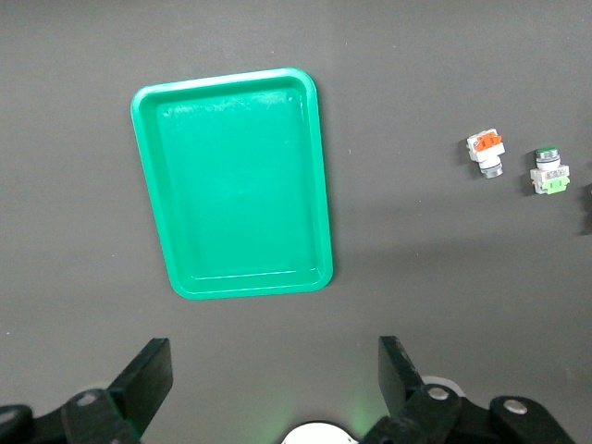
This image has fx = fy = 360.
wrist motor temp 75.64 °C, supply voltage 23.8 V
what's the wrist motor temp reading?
75.64 °C
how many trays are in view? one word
One
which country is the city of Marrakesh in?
Morocco
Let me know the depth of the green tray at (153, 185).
53.9 centimetres
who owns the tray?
Can't tell who owns it from the photo.
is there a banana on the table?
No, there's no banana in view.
